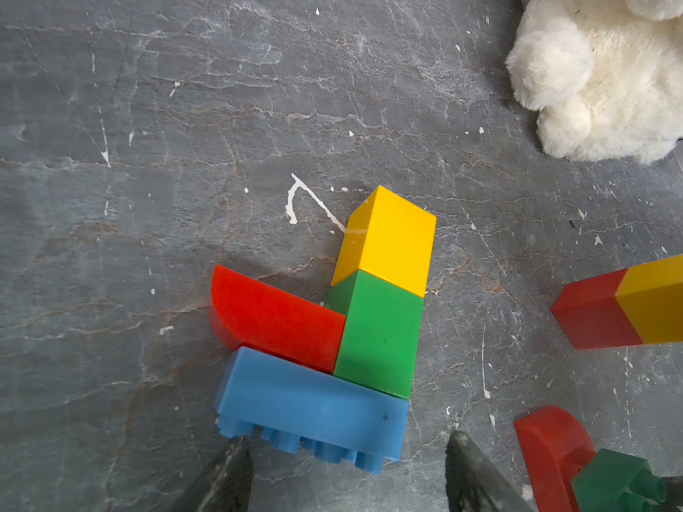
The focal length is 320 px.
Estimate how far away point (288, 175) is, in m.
0.16
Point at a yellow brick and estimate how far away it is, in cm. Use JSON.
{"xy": [386, 248], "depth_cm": 13.3}
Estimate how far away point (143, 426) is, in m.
0.11
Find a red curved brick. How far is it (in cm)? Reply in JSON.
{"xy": [258, 316], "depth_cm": 10.5}
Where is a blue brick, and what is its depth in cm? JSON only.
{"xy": [316, 412], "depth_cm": 10.5}
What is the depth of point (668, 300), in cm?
16.4
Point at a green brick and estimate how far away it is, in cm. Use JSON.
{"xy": [376, 358], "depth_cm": 11.9}
